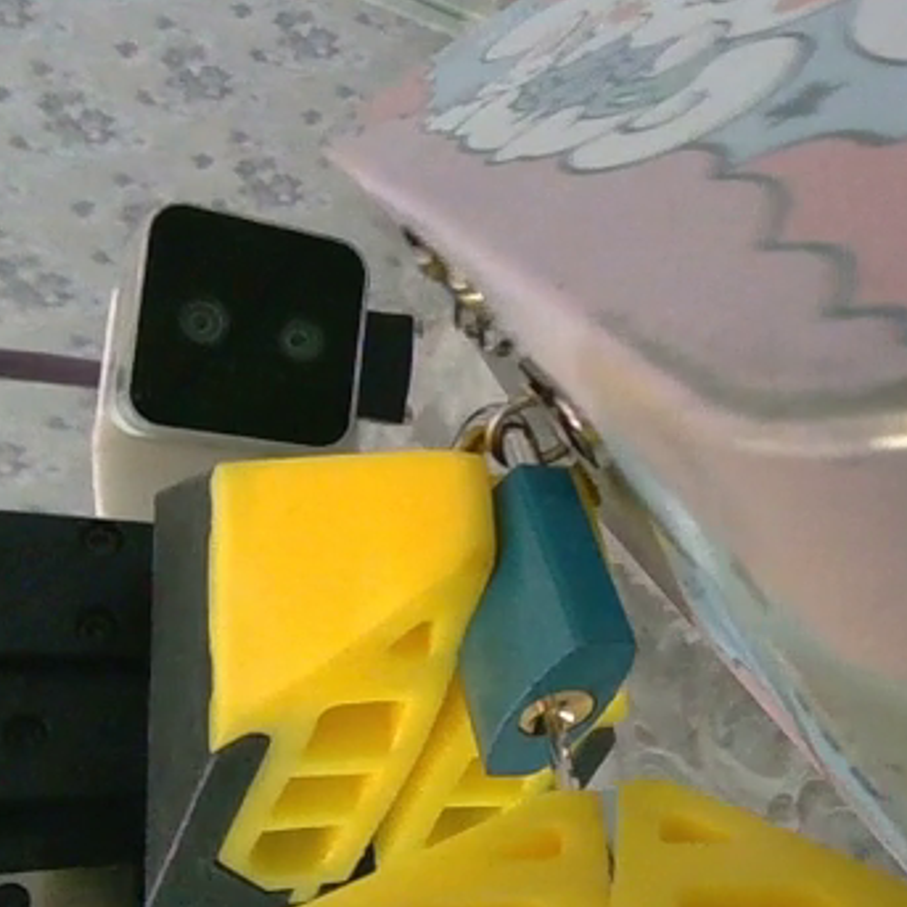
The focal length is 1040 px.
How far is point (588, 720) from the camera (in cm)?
11.2
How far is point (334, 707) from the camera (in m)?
0.117
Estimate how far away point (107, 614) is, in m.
0.160
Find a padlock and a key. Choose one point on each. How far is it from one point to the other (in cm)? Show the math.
Padlock: at (540, 612), depth ≈ 10.6 cm
Key: at (561, 749), depth ≈ 11.2 cm
Difference across the image ≈ 1.6 cm
Depth difference = 11.2 − 10.6 = 0.6 cm
Total distance = √(difference across the image² + depth difference²) = √(1.6² + 0.6²) = 1.7 cm
